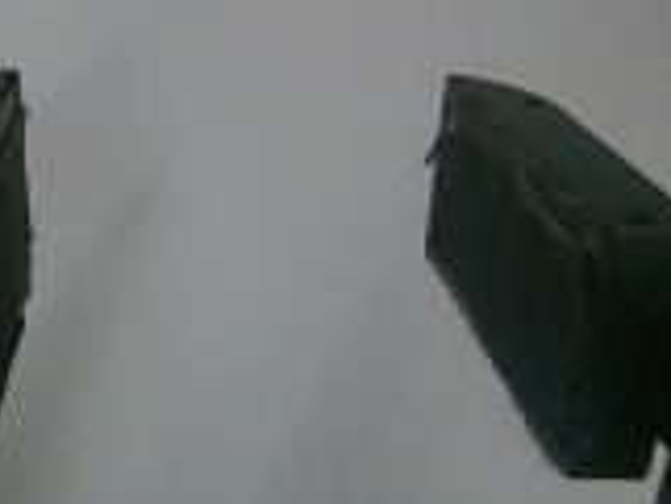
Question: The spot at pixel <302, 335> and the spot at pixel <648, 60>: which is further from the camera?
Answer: The spot at pixel <648, 60>.

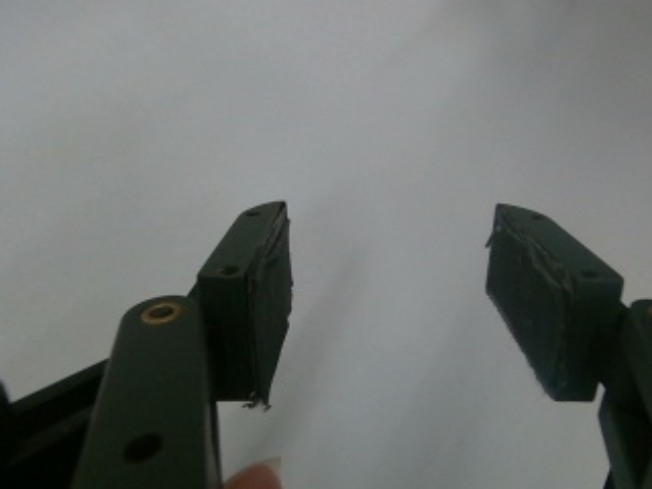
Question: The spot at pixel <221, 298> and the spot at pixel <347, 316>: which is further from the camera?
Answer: The spot at pixel <347, 316>.

